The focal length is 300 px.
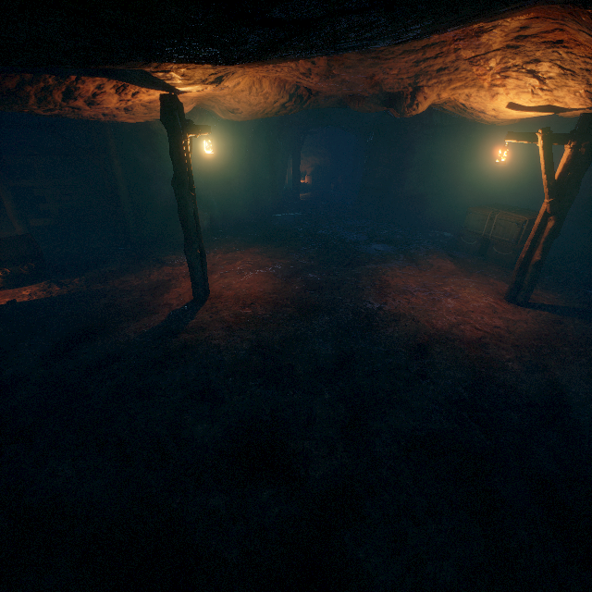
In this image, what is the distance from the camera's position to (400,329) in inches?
279

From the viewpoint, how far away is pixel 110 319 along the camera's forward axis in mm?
7316

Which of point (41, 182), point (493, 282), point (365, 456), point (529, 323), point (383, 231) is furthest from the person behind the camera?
point (383, 231)

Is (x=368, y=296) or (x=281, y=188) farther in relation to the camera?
(x=281, y=188)

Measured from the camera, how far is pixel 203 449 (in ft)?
14.2

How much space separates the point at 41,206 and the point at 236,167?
793 centimetres

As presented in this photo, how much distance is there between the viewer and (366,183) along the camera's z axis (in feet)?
51.2

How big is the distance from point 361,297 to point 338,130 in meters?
19.5

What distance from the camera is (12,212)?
1011 cm

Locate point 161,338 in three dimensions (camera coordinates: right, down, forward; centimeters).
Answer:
(-304, 95, 668)

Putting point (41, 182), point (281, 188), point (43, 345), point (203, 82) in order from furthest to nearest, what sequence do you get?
1. point (281, 188)
2. point (41, 182)
3. point (43, 345)
4. point (203, 82)

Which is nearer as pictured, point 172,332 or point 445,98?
point 172,332

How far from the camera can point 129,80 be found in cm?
547

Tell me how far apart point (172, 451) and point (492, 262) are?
39.0 ft

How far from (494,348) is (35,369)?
9.47 m

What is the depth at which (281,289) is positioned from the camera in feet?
28.7

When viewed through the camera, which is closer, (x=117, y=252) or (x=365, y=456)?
(x=365, y=456)

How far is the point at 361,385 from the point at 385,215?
12404mm

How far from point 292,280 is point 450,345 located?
4.70 meters

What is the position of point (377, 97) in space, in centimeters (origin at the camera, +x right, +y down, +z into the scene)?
(220, -534, 797)

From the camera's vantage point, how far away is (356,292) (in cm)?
855

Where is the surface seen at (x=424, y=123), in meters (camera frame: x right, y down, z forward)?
(5.67, -7.64, 13.10)

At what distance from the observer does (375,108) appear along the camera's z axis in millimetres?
8727
